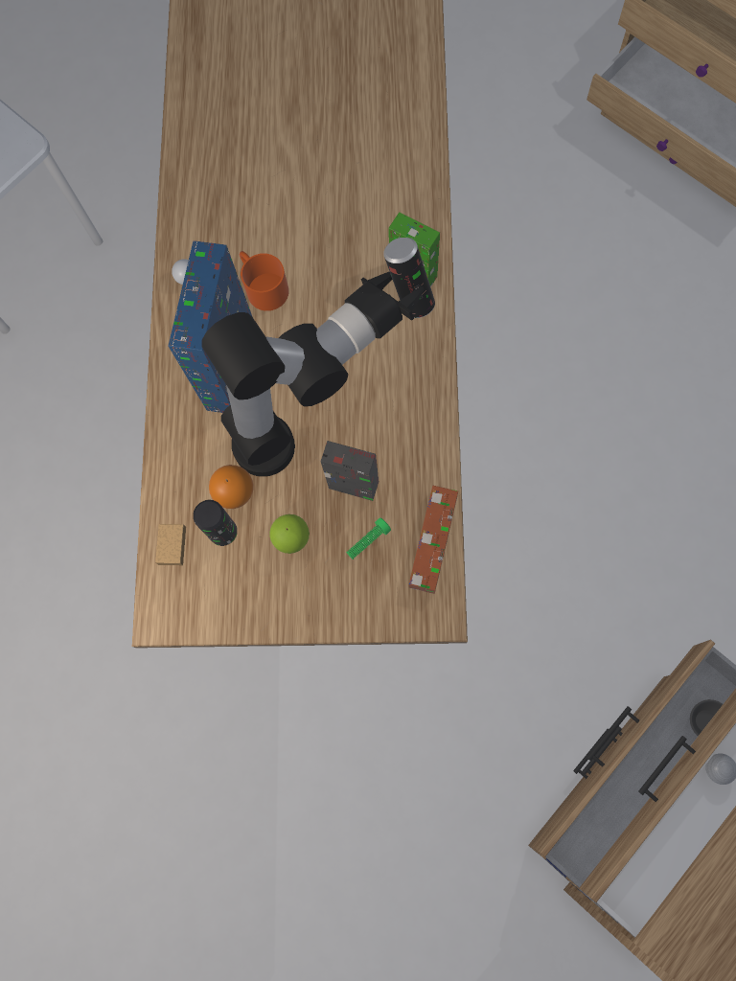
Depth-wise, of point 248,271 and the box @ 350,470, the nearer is the box @ 350,470.
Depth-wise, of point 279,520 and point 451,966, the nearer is point 279,520.
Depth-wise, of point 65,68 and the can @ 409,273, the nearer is the can @ 409,273.
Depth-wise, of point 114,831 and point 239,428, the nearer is point 239,428.
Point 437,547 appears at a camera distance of 1.62m.
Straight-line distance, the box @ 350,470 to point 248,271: 0.50m.
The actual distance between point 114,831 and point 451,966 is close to 0.89m.
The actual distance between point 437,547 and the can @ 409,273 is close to 0.48m.
